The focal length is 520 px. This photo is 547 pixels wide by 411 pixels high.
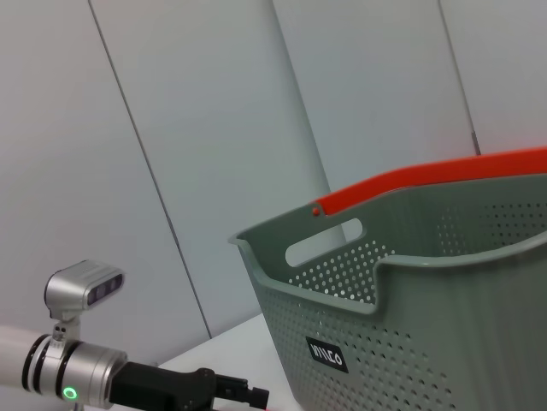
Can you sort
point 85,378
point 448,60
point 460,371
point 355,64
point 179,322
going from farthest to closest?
point 179,322 > point 355,64 > point 448,60 > point 85,378 > point 460,371

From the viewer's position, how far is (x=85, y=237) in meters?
0.80

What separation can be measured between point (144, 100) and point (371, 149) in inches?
14.52

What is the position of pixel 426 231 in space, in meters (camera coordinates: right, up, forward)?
(0.180, -0.030, 0.633)

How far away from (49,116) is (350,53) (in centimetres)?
45.3

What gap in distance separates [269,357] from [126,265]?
282 millimetres

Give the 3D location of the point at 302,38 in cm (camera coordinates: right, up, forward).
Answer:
(3.8, 27.2, 84.4)

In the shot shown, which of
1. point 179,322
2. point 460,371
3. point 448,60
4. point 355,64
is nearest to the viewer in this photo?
point 460,371

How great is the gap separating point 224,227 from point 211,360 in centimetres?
22.8

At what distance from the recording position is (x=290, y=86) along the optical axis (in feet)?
3.07

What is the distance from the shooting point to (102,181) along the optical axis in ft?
2.66

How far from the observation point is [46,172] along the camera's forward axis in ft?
2.56

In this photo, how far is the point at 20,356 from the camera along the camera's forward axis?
1.563ft

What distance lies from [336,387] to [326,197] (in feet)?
0.84

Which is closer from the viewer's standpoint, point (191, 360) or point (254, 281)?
point (254, 281)

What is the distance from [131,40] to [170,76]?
7.9 cm

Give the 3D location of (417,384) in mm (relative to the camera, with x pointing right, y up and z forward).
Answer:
(86, -110, 323)

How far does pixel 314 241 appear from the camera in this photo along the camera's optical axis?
37.94 inches

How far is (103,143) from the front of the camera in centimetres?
81.1

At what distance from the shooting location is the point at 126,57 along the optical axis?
823 mm

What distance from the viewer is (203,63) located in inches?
34.32

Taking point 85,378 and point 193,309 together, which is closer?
point 85,378

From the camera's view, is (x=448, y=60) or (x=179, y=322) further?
(x=179, y=322)
